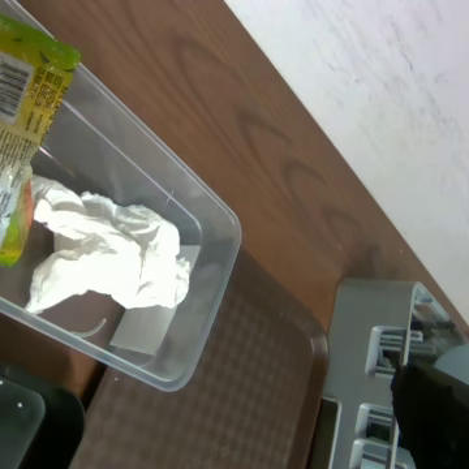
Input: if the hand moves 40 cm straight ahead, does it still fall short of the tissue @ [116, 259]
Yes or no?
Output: no
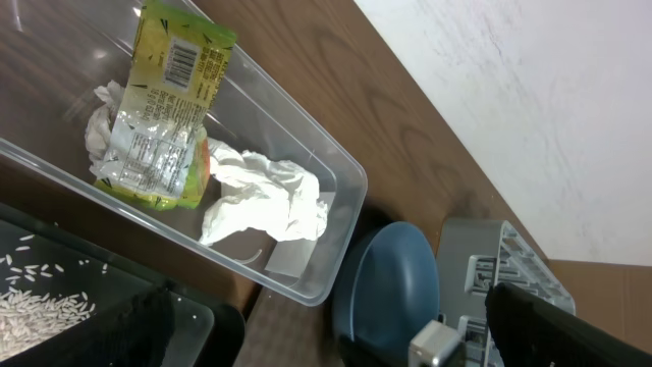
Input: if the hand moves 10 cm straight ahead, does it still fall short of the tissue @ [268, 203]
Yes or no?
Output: yes
